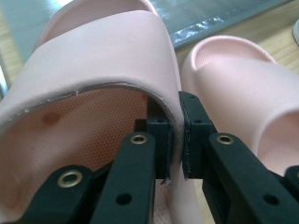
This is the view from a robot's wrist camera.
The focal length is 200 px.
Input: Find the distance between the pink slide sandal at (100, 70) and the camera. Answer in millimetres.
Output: about 87 mm
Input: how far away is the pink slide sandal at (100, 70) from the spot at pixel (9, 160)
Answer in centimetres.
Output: about 6.5 cm
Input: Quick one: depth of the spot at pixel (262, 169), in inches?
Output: about 2.3 in
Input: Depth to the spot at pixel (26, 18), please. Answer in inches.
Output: about 11.1 in
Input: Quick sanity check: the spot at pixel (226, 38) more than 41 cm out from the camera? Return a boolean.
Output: false
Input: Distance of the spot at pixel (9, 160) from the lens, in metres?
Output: about 0.102 m
